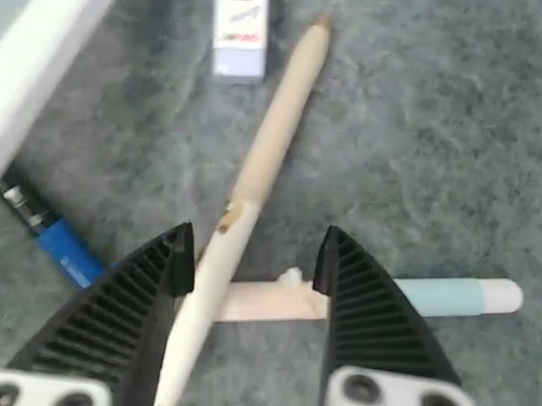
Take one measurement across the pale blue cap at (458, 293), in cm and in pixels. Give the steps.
Real span ≈ 1.3 cm
Edge pixels: (458, 278), (458, 315)
Span in the image = 315 - 278 = 37 px
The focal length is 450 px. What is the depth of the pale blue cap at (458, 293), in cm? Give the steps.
Depth = focal length × real span / span in the image = 450 × 1.3 / 37 = 15.8 cm
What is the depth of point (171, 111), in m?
0.17
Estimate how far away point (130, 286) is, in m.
0.10
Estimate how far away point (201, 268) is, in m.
0.16
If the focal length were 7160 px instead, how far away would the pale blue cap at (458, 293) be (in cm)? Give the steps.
Depth = focal length × real span / span in the image = 7160 × 1.3 / 37 = 251.6 cm
